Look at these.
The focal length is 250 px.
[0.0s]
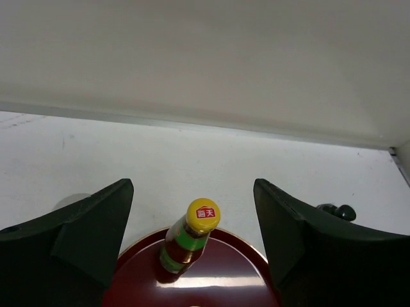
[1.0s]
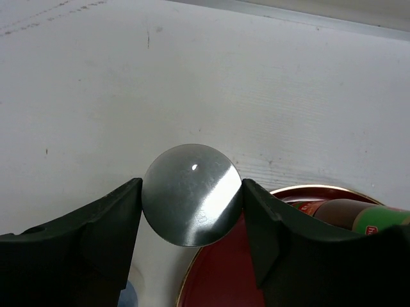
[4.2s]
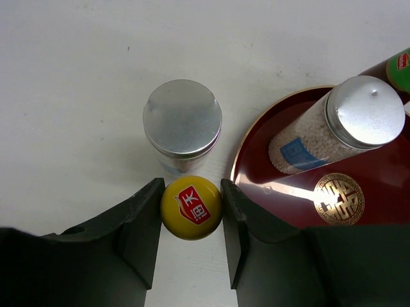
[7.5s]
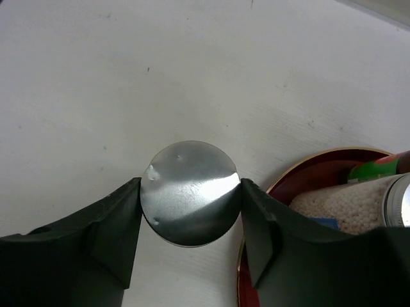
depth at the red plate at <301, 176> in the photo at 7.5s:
30 centimetres
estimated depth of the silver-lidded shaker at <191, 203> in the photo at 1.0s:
13 centimetres
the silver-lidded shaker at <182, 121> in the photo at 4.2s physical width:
6 centimetres
